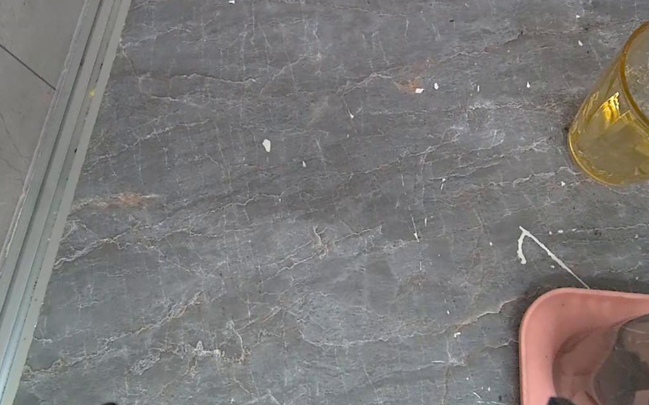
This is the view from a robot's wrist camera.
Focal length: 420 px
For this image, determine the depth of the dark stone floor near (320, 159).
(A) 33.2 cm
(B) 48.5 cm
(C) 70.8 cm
A
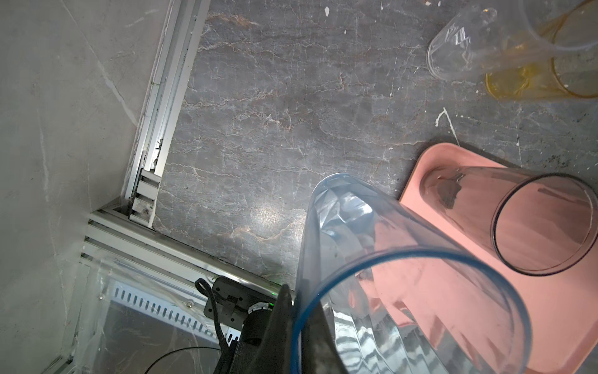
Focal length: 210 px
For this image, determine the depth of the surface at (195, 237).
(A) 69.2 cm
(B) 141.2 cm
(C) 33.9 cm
C
